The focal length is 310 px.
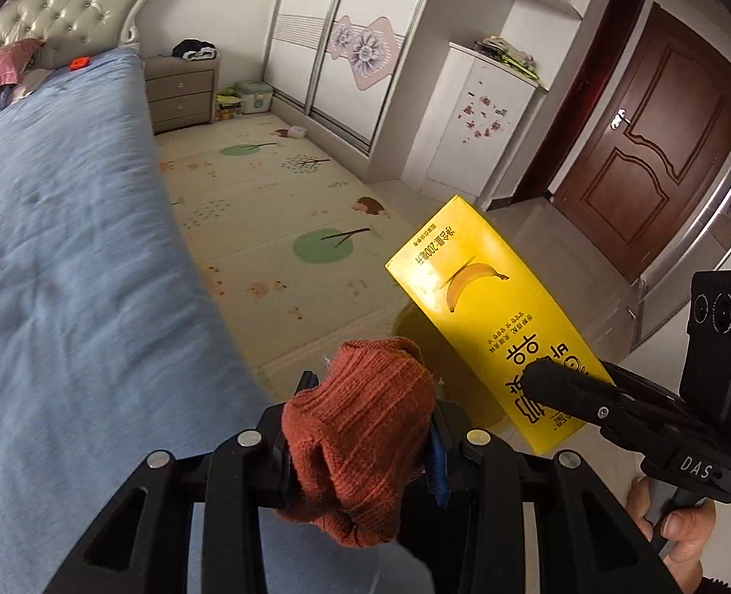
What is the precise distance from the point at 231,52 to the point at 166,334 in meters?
2.17

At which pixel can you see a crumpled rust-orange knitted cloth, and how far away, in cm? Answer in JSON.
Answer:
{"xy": [362, 436], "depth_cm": 7.0}

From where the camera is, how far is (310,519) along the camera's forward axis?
70 mm

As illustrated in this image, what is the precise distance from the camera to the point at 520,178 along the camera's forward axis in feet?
4.98

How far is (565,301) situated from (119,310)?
5.083ft

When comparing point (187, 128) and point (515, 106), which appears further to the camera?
point (187, 128)

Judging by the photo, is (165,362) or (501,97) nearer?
(165,362)

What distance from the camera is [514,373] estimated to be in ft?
0.40

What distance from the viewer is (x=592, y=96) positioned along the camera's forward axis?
1374mm

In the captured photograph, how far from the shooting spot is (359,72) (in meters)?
1.15

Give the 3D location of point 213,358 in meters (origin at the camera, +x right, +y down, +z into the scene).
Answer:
(-0.084, 0.034, 0.157)

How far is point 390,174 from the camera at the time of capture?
1.42 meters

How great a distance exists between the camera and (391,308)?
91.7cm

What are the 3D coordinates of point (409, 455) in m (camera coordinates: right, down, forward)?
(0.012, 0.042, 0.076)

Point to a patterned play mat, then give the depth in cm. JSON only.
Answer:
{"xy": [281, 207], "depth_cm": 107.7}

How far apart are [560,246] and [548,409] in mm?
1882

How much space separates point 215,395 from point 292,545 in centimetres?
8.3

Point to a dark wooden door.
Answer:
(657,136)

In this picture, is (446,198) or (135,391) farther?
(446,198)

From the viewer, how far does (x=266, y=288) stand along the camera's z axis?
0.83 meters
